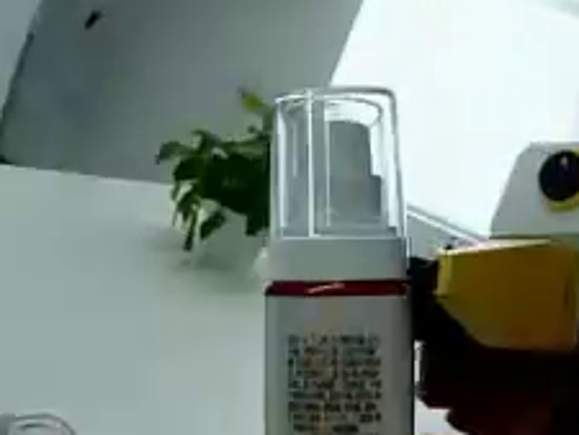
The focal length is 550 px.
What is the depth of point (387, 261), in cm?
10.7
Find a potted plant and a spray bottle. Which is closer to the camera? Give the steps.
Potted plant: at (220, 171), depth ≈ 106.7 cm
Spray bottle: at (335, 299), depth ≈ 10.6 cm
Depths: 10.6 < 106.7
Answer: spray bottle
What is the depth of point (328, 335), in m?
0.105
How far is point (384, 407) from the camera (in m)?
0.101
